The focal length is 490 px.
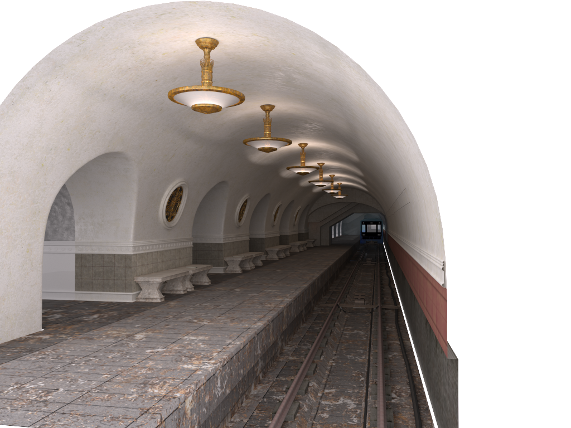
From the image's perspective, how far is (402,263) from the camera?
13.6 meters

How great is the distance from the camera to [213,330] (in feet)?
24.3

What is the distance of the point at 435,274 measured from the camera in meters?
5.59

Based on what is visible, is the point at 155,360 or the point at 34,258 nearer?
the point at 155,360

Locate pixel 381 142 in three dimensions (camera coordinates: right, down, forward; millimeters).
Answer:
(1573, -1163, 8087)

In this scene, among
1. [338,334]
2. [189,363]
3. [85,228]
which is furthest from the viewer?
[338,334]

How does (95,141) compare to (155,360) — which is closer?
(155,360)

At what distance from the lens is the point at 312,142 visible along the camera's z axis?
14584mm

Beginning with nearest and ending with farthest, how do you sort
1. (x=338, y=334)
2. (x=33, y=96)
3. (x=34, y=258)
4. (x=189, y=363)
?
(x=189, y=363)
(x=33, y=96)
(x=34, y=258)
(x=338, y=334)

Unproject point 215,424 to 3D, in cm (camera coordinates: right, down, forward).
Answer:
(-85, 255, 599)

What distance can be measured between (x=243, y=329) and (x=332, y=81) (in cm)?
384

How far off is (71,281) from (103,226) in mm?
1354

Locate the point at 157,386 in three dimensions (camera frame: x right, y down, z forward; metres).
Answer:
(-1.26, 1.69, 4.85)

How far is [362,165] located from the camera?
1594cm

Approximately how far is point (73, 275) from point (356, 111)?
6.78 meters

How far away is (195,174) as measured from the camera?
1221 centimetres

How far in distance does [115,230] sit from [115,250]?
41cm

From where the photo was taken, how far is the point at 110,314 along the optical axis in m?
8.74

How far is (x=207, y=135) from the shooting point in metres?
10.9

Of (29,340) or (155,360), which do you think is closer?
(155,360)

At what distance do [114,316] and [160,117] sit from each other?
11.7 ft

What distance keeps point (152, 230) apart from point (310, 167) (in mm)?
5346

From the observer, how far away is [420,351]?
8975 millimetres
